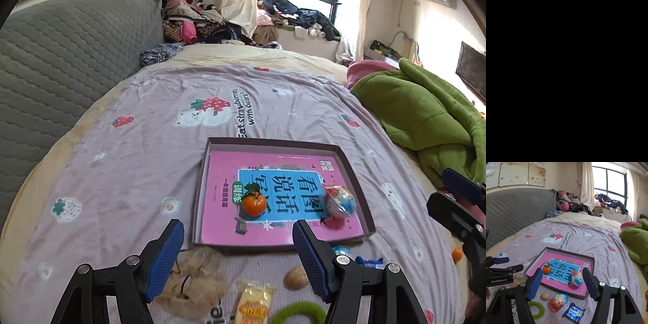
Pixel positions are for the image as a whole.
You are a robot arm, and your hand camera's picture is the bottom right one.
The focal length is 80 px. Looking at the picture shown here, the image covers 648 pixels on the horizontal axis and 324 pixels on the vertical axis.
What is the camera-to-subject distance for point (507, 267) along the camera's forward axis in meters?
0.128

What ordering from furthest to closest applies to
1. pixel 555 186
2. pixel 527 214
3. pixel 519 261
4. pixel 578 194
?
pixel 578 194 > pixel 555 186 > pixel 527 214 > pixel 519 261

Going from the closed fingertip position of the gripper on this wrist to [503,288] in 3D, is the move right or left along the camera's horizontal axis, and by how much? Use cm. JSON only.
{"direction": "left", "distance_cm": 6.7}

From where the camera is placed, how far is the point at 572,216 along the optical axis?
50.81 inches

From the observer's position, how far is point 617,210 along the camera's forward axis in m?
2.039

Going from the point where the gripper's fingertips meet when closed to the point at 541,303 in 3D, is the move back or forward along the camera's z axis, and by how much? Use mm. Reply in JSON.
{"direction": "forward", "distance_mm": 82}

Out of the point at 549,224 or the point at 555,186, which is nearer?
the point at 549,224

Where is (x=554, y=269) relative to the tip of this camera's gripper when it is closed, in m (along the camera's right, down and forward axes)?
(-0.058, 0.084, 0.236)

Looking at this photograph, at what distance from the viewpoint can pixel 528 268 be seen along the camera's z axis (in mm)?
328

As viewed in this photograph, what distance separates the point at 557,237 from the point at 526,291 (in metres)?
0.565

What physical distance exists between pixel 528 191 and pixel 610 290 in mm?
1323

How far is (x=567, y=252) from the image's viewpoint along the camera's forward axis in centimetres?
44.0

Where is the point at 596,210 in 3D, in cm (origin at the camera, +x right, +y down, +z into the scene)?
(99.3, -110.1, 225.5)

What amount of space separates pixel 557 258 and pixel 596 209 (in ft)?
7.926

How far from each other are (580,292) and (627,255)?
0.435 meters

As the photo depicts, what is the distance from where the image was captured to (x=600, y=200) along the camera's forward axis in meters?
2.213

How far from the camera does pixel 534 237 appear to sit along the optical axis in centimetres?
62.6

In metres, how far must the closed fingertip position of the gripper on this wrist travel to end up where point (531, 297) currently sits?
0.075

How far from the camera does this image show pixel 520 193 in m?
0.718

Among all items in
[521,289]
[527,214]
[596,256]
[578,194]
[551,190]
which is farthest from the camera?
[578,194]

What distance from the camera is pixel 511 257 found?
0.404m

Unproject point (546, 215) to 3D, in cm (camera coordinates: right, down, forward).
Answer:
(-36.5, -48.9, 127.3)

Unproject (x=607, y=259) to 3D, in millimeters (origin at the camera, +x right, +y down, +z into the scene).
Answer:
(245, 98, 414)

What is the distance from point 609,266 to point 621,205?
2.792 meters

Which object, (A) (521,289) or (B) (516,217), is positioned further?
(B) (516,217)

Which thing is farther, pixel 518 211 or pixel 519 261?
pixel 518 211

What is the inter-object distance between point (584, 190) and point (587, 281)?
8.437ft
